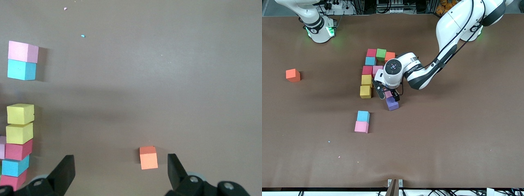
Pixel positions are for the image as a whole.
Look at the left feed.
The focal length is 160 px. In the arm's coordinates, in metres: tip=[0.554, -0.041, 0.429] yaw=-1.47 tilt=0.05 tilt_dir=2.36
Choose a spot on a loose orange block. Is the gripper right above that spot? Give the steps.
Loose orange block: at (148, 156)
Where the gripper would land: (132, 97)
Offset right in the picture ≈ 0.058 m
Offset up in the picture ≈ -0.207 m
Picture right, in the arm's axes = (cos(yaw), sin(yaw)) = (cos(-1.47), sin(-1.47)) = (0.101, -0.995)
Picture up, in the arm's axes = (-sin(yaw), cos(yaw)) = (0.995, 0.101)
Move = offset right × picture right + offset up × picture up = 0.058 × (0.101, -0.995) + (-0.207) × (0.995, 0.101) = (-0.200, -0.079) m
Target = tip + move = (0.554, -0.041) + (-0.200, -0.079) = (0.354, -0.120) m
Length of the move = √((-0.200)² + (-0.079)²) = 0.215 m
Lined up (within 0.02 m)? 0.215 ≥ 0.02, so no
